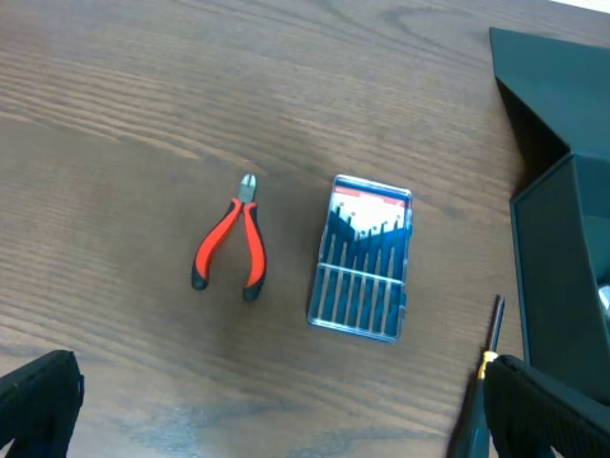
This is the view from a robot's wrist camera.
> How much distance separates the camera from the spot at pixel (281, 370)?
Around 300 mm.
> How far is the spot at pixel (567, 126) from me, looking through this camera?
Close to 362 mm.
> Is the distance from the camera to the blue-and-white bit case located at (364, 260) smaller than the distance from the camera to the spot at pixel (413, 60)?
yes
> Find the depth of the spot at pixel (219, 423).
About 279 mm.
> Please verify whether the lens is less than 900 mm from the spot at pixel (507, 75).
yes
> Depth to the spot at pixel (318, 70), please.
It's roughly 430 mm from the lens.
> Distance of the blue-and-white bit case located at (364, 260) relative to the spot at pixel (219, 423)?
roughly 162 mm
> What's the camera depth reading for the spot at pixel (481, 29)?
491 mm, roughly.
